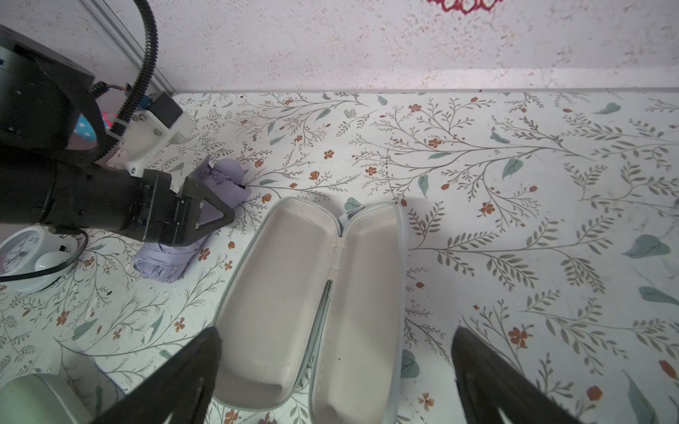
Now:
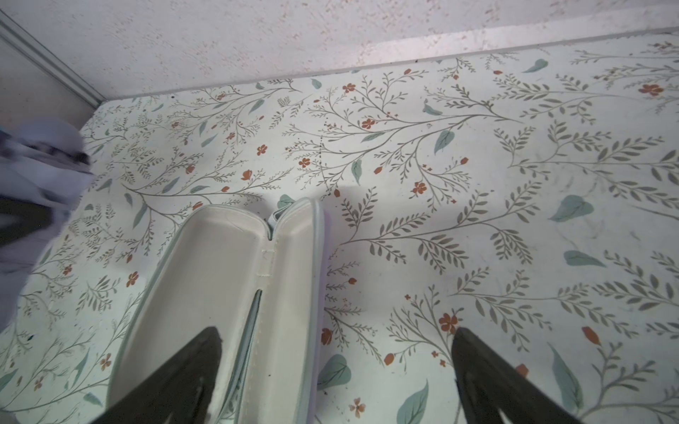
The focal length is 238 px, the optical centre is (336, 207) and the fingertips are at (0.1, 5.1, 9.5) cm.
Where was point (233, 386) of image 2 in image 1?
[305, 364]
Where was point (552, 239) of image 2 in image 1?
[626, 273]
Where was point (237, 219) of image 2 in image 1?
[310, 214]
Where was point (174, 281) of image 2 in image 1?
[258, 260]
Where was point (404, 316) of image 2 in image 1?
[473, 324]
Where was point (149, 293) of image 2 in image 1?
[238, 272]
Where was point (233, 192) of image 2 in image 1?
[301, 189]
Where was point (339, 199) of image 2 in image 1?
[406, 208]
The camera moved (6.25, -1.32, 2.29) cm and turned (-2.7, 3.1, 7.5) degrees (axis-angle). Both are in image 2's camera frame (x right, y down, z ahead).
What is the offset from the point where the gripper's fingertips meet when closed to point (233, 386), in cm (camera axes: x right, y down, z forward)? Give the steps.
In image 1: (305, 364)
Lens distortion: small
Corrected for the turn = (305, 364) rotated by (2.7, -3.1, -7.5) degrees = (313, 353)
Parallax in x = 313 - 233 = 80 px
Pixels from centre = 313 - 336 = -23 px
Depth = (focal length * move right - pixels from centre * move ahead) / parallax = (238 * 6.25 - (-23) * 2.29) / 80 = (1487.5 - (-52.67)) / 80 = 1540.17 / 80 = 19.3 cm
Right of the camera ~ -8.3 cm
Down from the camera ~ 13.7 cm
Offset = (right, down, depth) - fingertips = (-8.3, 13.7, 19.3) - (0.1, 5.1, 9.5) = (-8.4, 8.6, 9.8) cm
Would the fingertips close on that exact spot? no
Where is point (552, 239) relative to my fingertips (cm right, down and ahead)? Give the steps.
In image 1: (626, 273)
Lens distortion: small
Corrected for the turn = (626, 273) rotated by (2.7, -3.1, -7.5) degrees = (599, 223)
Parallax in x = 599 - 552 = 47 px
Pixels from centre = 599 - 336 = 263 px
Depth = (focal length * move right - pixels from centre * move ahead) / parallax = (238 * 6.25 - 263 * 2.29) / 47 = (1487.5 - 602.27) / 47 = 885.23 / 47 = 18.8 cm
Right of the camera = (x - centre x) * depth / focal length = (552 - 336) * 18.8 / 238 = 17.1 cm
Down from the camera = (y - centre y) * depth / focal length = (239 - 207) * 18.8 / 238 = 2.5 cm
Offset = (right, down, depth) - fingertips = (17.1, 2.5, 18.8) - (0.1, 5.1, 9.5) = (17.0, -2.6, 9.3) cm
Would the fingertips close on that exact spot? no
